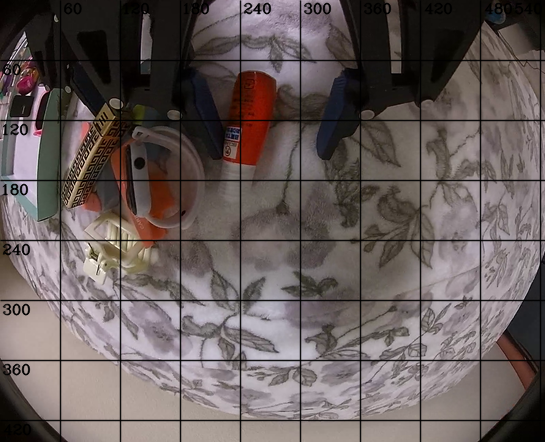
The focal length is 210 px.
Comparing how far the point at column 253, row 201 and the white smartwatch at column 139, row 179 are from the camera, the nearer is the white smartwatch at column 139, row 179.
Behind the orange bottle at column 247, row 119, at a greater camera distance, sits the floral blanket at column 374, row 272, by 0.04 m.
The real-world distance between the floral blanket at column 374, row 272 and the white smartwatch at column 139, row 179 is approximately 0.16 m.
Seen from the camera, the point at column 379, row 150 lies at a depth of 0.12 m.
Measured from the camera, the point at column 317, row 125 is 0.12 m away.
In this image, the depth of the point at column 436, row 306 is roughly 0.15 m.
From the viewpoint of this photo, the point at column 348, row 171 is 0.13 m away.
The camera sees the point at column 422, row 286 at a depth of 0.13 m.
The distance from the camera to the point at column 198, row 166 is 0.12 m.
